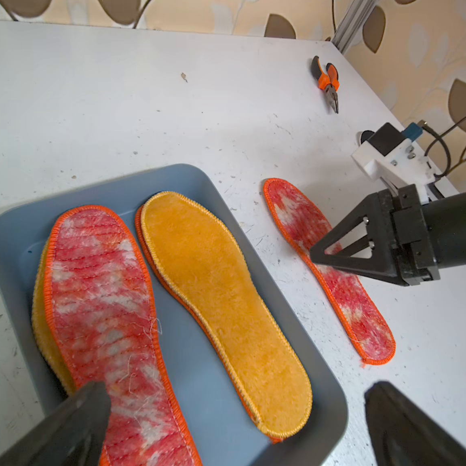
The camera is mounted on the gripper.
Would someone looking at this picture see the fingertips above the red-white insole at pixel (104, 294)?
No
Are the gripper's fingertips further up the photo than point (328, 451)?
Yes
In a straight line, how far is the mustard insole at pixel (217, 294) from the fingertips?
152 mm
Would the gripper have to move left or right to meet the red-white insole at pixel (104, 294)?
Left
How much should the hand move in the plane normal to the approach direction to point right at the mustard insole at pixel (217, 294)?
Left: 20 mm and down: 64 mm
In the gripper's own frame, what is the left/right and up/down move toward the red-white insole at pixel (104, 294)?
Left: 105 mm and down: 41 mm
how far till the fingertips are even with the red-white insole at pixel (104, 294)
107 mm
